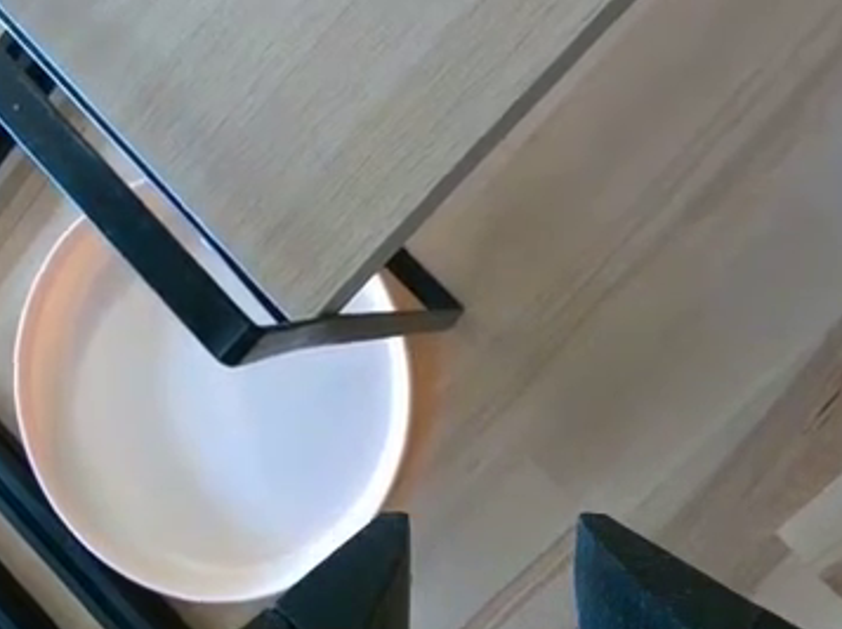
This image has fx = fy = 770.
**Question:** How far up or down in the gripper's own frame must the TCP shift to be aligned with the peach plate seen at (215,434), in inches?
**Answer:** down: 2.8 inches

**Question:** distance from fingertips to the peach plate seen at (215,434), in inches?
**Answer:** 10.4 inches

